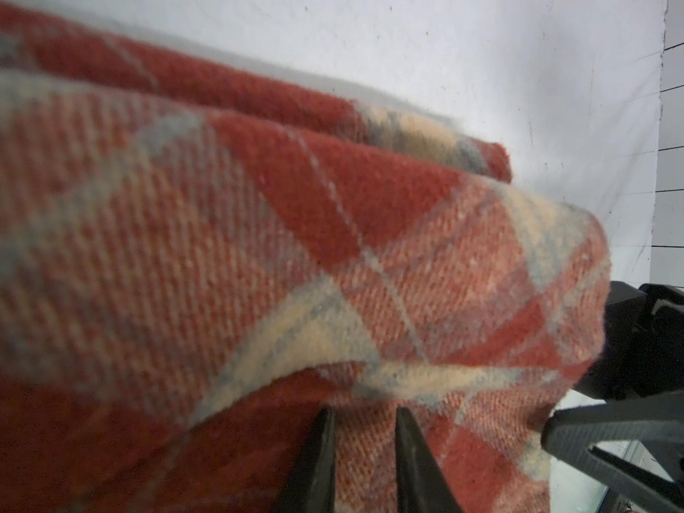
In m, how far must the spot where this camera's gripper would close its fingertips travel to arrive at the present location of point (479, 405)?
0.050

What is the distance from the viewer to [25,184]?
50 millimetres

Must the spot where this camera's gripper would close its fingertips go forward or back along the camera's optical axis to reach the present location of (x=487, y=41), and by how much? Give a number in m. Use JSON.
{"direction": "forward", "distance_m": 0.040}

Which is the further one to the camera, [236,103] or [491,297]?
[491,297]

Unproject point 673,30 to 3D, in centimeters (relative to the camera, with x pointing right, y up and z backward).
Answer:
(46.9, 30.1, -38.7)

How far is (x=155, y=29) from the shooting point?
0.065 m

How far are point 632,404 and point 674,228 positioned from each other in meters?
0.517

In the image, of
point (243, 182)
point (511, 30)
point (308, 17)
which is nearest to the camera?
point (243, 182)

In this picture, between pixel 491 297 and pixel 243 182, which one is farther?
pixel 491 297

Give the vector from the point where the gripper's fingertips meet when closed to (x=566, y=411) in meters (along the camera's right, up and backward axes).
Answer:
(0.086, -0.008, -0.016)

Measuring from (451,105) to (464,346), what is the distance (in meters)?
0.095

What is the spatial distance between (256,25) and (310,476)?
0.348ft

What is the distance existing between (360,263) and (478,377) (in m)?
0.064

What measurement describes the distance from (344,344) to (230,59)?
7.5 cm

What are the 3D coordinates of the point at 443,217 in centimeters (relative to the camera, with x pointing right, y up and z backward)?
(2.9, 1.0, -8.2)

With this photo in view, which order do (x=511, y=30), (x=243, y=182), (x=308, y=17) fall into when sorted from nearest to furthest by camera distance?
1. (x=243, y=182)
2. (x=308, y=17)
3. (x=511, y=30)

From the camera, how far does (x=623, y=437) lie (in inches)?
4.05

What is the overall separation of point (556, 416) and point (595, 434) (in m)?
0.012

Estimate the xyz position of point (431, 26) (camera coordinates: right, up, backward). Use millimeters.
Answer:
(35, 85, -113)

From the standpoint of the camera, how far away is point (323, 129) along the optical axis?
0.251ft

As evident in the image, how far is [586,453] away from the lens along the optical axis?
0.108 m

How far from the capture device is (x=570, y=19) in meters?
0.186

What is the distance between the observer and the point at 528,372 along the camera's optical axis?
0.107m

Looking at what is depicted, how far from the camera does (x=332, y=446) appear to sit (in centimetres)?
8.2

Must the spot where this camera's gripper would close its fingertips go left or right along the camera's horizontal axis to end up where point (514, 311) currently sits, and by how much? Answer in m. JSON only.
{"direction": "right", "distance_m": 0.056}

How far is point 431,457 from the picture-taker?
70 mm

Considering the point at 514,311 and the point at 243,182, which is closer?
the point at 243,182
